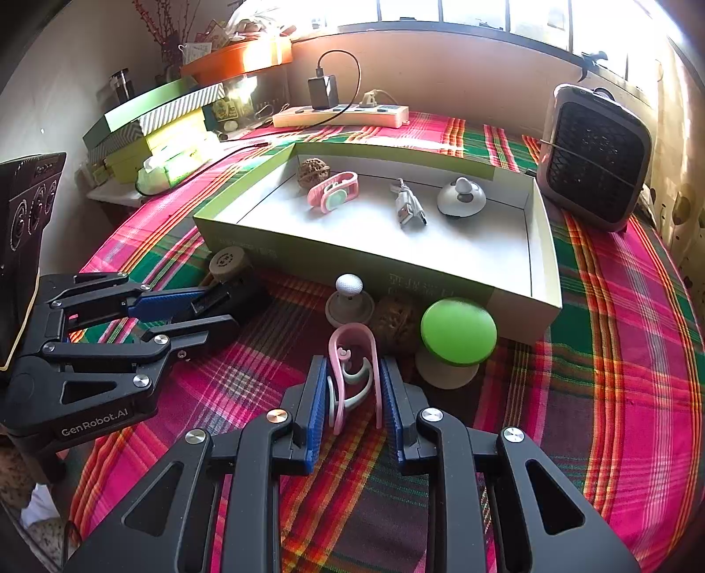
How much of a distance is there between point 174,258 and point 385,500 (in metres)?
0.242

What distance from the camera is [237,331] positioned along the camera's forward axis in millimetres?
141

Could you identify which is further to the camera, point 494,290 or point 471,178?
point 471,178

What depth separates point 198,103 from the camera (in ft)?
1.180

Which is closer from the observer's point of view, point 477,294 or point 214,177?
point 477,294

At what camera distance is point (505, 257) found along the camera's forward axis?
166 millimetres

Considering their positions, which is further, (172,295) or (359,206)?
(359,206)

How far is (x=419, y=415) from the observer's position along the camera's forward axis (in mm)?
76

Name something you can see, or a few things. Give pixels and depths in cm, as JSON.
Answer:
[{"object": "pink ear-hook clip", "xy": [354, 352], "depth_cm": 12.3}]

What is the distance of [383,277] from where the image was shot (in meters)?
0.134

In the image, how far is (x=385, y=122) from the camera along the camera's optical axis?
367 millimetres

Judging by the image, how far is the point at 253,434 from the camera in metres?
0.067

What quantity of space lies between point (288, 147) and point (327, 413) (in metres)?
0.251

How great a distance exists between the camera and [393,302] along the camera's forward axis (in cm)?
12.6

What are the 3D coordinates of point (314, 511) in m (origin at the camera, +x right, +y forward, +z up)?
(-0.015, 0.088, -0.091)

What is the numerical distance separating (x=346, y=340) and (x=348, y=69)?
647 mm

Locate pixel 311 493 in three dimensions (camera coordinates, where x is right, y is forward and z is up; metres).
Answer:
(-0.017, 0.094, -0.085)

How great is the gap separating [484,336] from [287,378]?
9.5 centimetres
